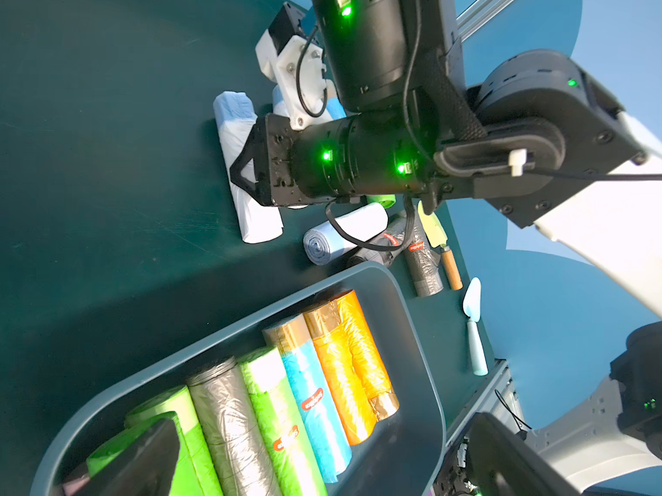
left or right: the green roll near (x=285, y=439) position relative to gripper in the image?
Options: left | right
left

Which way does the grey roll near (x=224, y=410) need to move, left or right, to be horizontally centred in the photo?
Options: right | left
right

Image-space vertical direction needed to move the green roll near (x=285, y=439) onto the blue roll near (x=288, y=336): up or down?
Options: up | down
up

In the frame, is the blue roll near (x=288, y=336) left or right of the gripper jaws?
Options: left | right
left

